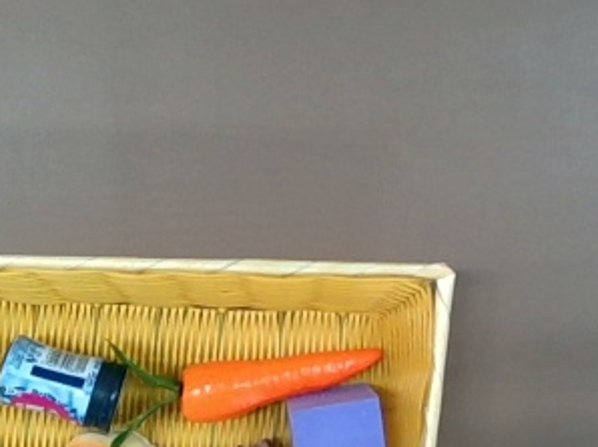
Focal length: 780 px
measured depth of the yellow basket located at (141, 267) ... 0.475 m
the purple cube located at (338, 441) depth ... 0.492 m
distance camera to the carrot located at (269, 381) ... 0.520 m
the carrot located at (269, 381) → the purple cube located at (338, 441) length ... 0.063 m
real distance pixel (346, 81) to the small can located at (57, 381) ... 0.281 m
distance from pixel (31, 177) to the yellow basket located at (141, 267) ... 0.127 m
